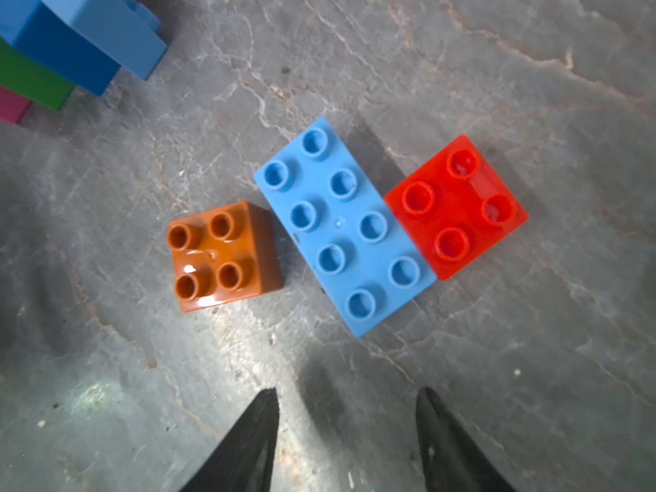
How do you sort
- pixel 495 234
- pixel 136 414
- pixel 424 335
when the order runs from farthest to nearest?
pixel 136 414, pixel 424 335, pixel 495 234

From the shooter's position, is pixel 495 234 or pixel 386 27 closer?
pixel 495 234

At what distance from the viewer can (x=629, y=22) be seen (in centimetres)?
9.1

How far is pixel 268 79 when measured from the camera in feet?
0.40

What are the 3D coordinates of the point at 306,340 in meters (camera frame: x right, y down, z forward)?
(-0.008, 0.035, 0.111)

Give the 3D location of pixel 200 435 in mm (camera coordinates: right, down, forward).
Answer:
(-52, 73, 118)

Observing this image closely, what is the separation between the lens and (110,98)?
0.453 feet

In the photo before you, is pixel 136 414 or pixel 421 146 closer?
pixel 421 146

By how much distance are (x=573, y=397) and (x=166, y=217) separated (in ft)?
0.56

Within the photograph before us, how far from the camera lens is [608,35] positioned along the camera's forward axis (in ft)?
0.30

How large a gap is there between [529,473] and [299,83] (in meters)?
0.16

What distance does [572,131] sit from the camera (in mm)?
93

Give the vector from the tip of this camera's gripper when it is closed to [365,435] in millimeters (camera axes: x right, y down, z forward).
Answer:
(8, 16, 8)

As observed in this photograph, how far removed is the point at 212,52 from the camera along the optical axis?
0.13 m

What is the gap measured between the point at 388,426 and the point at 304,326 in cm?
4.7

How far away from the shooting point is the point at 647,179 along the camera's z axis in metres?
0.09

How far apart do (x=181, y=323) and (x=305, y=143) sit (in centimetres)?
8.9

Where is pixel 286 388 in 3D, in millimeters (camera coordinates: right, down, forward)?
(-16, 53, 111)

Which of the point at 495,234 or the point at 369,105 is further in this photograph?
the point at 369,105

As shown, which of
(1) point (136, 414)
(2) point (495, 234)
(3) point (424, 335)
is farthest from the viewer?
(1) point (136, 414)

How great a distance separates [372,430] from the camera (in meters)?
0.10

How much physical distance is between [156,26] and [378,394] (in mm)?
173

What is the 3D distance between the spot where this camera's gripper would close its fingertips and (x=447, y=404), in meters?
0.04

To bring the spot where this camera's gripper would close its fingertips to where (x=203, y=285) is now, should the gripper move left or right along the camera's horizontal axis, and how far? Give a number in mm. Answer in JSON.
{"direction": "left", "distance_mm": 49}

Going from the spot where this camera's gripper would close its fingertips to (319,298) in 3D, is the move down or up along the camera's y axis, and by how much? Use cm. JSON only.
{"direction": "up", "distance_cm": 3.1}

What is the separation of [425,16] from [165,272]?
0.15 meters

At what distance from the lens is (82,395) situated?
0.13 metres
